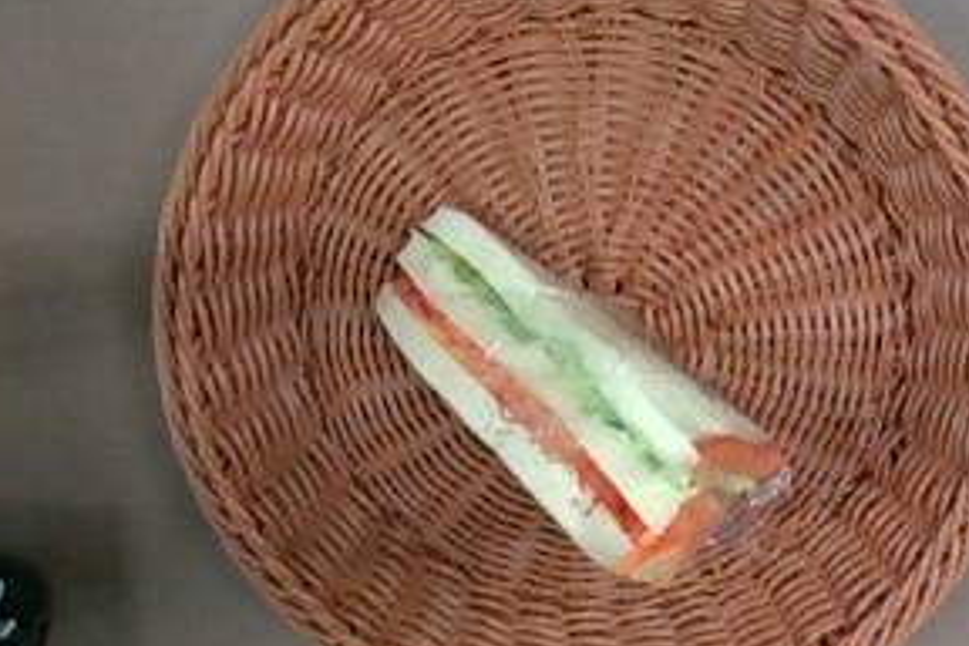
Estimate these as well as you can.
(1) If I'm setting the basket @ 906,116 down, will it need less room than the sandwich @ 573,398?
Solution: no
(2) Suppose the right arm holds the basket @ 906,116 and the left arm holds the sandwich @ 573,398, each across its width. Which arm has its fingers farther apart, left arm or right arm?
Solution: right arm
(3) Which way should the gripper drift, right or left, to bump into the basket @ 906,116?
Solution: right
